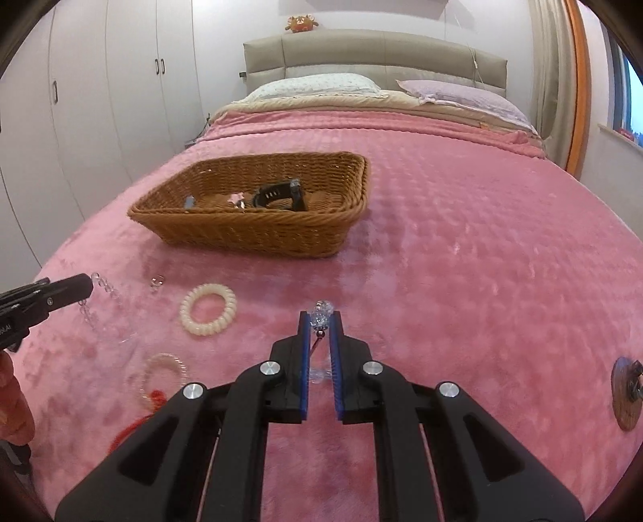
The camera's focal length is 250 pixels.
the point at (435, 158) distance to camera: 51.2 centimeters.
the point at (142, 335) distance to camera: 17.5 centimeters.
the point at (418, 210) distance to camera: 31.2 centimeters.
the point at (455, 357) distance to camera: 15.0 centimeters.
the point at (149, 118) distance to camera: 111.1 centimeters.
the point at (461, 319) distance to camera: 17.6 centimeters.
